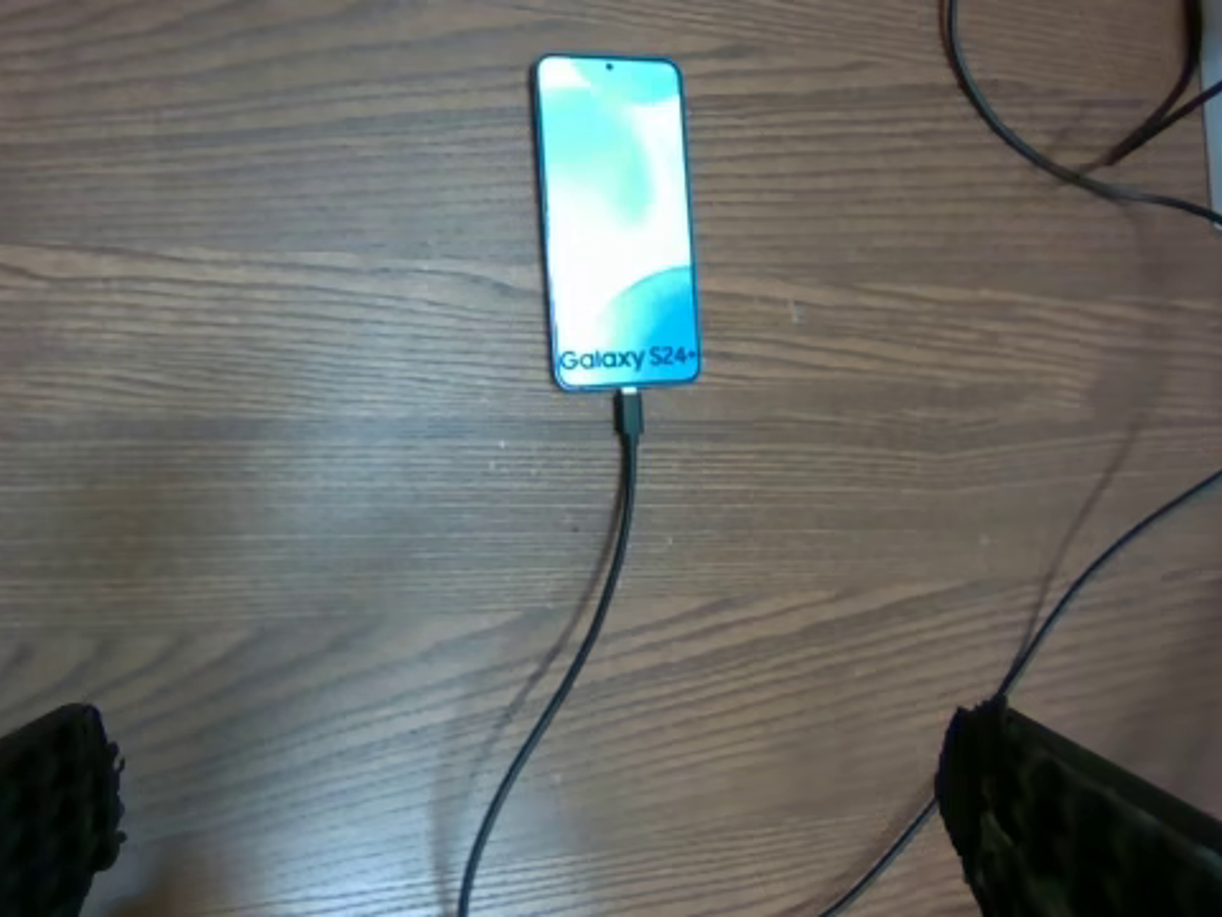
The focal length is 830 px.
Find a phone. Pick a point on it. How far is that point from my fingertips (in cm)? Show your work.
Where the fingertips would meet: pixel (502, 753), depth ~ 9.5 cm
Phone: pixel (614, 161), depth ~ 39.5 cm
Forward = object depth - fingertip depth = 39.5 - 9.5 = 30.0 cm
Right of the fingertips ~ 5.0 cm
Down from the fingertips ~ -17.6 cm
Total distance = sqrt(forward**2 + right**2 + down**2) = sqrt(30.0**2 + 5.0**2 + (-17.6)**2) = 35.1 cm
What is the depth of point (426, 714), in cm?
38.2
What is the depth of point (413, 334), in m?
0.378
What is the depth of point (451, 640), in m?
0.384
